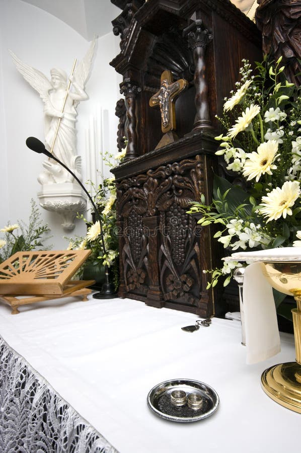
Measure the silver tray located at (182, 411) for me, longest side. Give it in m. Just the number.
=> 0.092
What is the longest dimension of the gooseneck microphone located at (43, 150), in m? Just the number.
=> 0.484
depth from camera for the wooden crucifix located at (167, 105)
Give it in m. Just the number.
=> 0.920
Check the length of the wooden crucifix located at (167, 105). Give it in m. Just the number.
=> 0.187
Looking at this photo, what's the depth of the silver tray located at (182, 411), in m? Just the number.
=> 0.460
